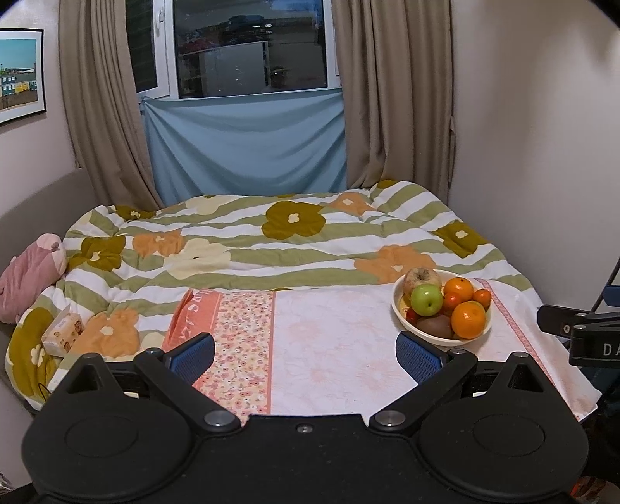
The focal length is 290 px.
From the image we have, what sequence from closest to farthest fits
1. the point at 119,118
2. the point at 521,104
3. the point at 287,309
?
the point at 287,309
the point at 521,104
the point at 119,118

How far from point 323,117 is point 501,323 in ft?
4.678

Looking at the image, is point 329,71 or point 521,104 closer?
point 521,104

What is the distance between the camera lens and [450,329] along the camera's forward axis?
1.358ft

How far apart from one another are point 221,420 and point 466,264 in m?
1.026

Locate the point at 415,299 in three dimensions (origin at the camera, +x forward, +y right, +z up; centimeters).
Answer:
(43.4, 17.5, -4.7)

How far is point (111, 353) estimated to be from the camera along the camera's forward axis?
647 mm

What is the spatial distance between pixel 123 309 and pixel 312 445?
3.230ft

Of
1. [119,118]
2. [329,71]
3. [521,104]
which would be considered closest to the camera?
[521,104]

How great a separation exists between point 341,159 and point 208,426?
1723 millimetres

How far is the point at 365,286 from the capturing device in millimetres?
581

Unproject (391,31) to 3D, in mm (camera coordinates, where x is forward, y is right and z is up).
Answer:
(1011, 422, 1164)

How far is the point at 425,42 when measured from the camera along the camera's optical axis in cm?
106.5

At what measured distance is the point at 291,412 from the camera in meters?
0.356

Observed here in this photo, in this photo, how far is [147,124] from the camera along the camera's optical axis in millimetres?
1333

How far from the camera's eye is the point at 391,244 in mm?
1020

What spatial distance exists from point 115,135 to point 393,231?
1.475 m

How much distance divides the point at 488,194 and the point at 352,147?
74.6 cm

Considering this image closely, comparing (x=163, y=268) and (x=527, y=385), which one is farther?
(x=163, y=268)

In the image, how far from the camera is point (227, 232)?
3.750 feet

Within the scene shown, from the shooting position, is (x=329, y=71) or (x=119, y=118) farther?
(x=329, y=71)

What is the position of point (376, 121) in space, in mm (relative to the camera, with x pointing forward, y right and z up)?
(1240, 345, 716)

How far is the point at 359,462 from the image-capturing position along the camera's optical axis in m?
0.048
